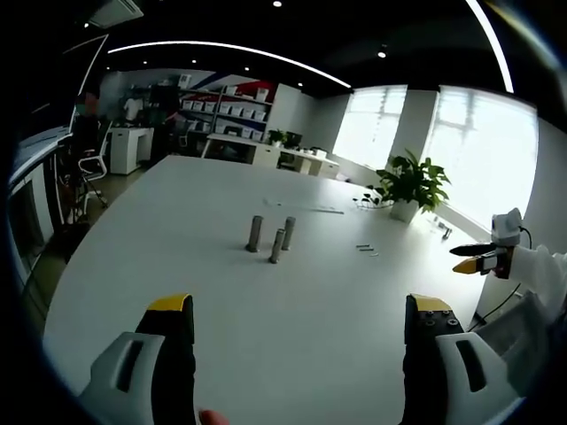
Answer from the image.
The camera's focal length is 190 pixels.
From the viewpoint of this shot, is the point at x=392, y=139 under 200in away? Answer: Yes.
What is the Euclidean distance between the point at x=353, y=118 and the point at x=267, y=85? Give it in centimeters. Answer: 296.1
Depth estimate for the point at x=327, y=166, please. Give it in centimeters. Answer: 346.5
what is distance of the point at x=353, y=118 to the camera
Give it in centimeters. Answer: 393.0
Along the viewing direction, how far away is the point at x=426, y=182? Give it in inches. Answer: 29.3
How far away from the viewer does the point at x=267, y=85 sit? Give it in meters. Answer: 4.783
